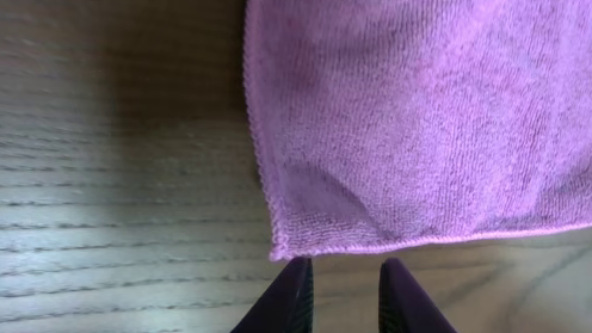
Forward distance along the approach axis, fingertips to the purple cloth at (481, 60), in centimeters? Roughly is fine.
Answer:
Around 11 cm to go.
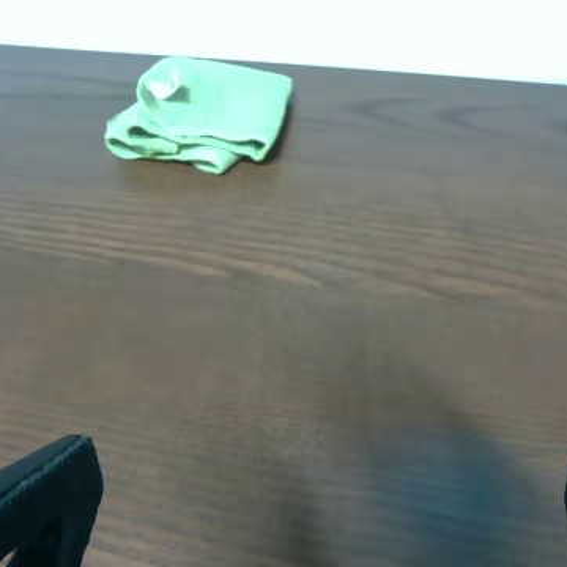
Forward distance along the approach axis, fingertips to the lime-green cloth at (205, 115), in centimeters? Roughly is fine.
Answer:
Around 37 cm to go.
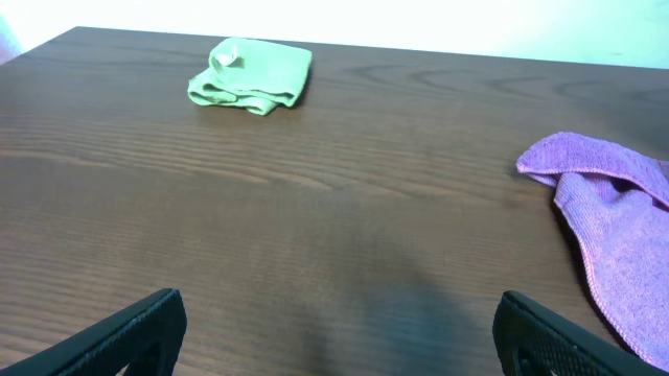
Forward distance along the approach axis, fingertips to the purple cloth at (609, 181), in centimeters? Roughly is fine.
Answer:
Around 23 cm to go.
